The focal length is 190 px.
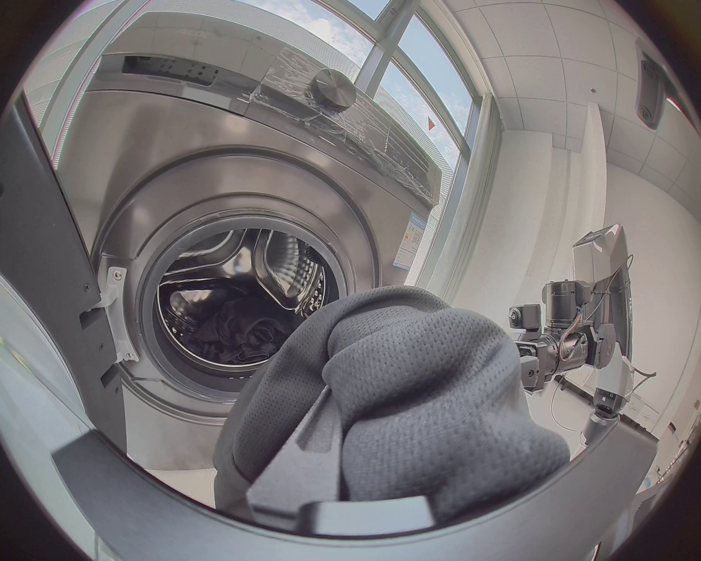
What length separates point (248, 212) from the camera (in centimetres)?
19.0

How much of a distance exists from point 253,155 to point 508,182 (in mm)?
2758

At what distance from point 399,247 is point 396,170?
14.0 cm

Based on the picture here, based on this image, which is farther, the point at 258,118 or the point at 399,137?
the point at 399,137

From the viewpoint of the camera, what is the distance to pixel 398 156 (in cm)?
26.3

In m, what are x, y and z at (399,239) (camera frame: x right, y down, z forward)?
(0.092, -0.076, 0.344)

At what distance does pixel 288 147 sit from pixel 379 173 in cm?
13.9

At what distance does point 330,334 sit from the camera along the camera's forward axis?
0.09m

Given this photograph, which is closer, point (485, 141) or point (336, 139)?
point (336, 139)

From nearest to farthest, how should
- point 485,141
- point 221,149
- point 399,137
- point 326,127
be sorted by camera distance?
point 221,149, point 326,127, point 399,137, point 485,141

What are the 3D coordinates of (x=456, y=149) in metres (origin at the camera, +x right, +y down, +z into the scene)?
(1.136, -1.384, 1.604)

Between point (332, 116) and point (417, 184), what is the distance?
0.19 metres

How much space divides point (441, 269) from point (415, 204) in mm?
1645

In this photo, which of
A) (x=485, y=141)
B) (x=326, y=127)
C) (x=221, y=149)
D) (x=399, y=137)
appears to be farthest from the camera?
(x=485, y=141)

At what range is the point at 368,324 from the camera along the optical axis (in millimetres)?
81

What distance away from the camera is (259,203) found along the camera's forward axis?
0.648 ft

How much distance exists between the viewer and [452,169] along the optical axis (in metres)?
1.68

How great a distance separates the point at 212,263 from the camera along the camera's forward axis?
41.4cm

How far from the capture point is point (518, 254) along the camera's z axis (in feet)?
5.57

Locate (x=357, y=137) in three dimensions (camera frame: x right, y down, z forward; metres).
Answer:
(0.010, -0.185, 0.210)

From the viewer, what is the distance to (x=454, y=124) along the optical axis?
4.551 feet

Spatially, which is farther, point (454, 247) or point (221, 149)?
point (454, 247)

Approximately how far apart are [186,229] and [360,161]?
8.97 inches
